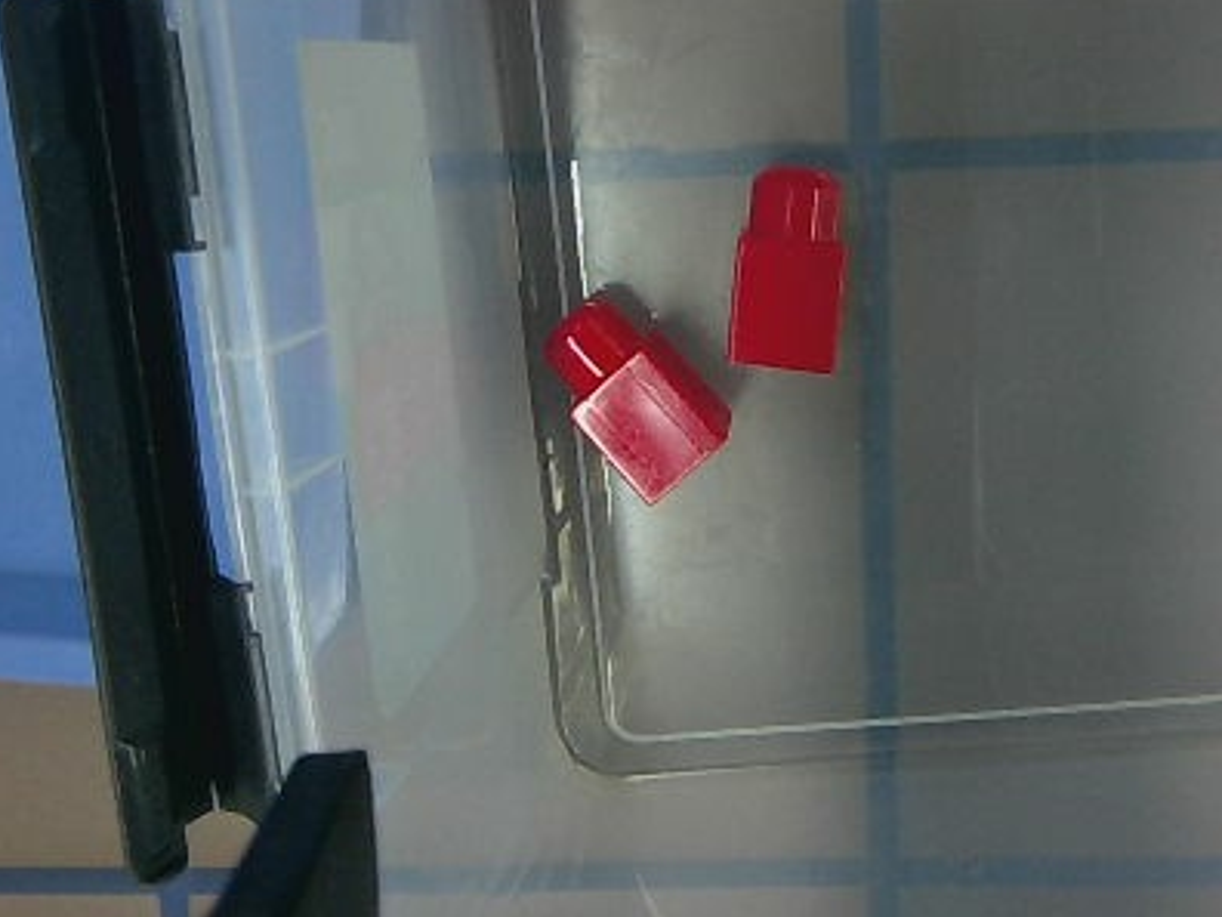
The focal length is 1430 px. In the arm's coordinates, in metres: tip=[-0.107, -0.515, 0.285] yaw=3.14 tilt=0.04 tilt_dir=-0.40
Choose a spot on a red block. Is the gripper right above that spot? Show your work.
Red block: pixel (788, 294)
Going straight down, the gripper lands at: (772, 377)
Error right in the picture ≈ 0.005 m
Error up in the picture ≈ 0.024 m
Picture right, in the arm's axes = (cos(yaw), sin(yaw)) = (cos(3.14), sin(3.14)) = (-1.000, 0.002)
Picture up, in the arm's axes = (-sin(yaw), cos(yaw)) = (-0.002, -1.000)
Move = error right × picture right + error up × picture up = 0.005 × (-1.000, 0.002) + 0.024 × (-0.002, -1.000) = (-0.005, -0.024) m
Target = tip + move = (-0.107, -0.515) + (-0.005, -0.024) = (-0.112, -0.539) m
Length of the move = √((-0.005)² + (-0.024)²) = 0.025 m
Lined up (within 0.02 m)? 0.025 ≥ 0.02, so no
